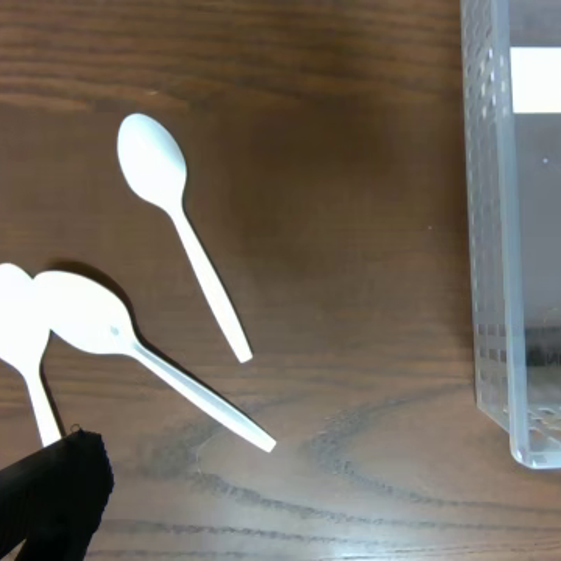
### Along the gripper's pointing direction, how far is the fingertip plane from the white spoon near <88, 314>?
Around 7.4 in.

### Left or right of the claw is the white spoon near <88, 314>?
Left.

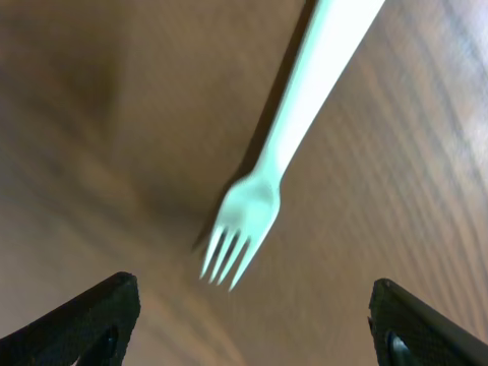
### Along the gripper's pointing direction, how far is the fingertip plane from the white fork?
Around 2.6 in.

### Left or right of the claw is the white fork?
Right.

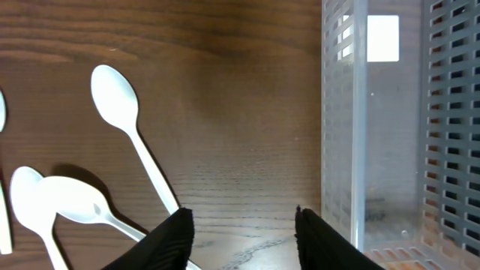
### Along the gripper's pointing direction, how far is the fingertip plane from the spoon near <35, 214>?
Around 3.9 in.

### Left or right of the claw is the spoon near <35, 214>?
Left.

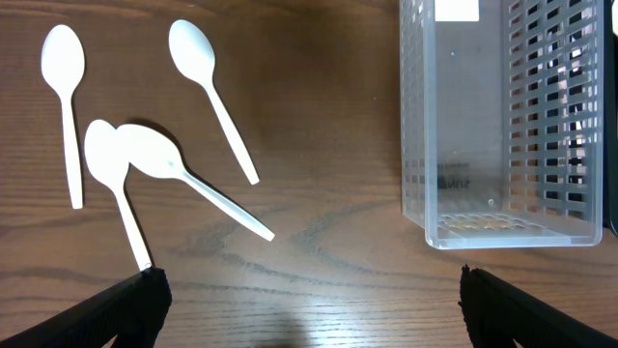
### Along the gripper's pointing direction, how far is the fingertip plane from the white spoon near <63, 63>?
Around 9.0 in.

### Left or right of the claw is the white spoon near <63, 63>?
Left.

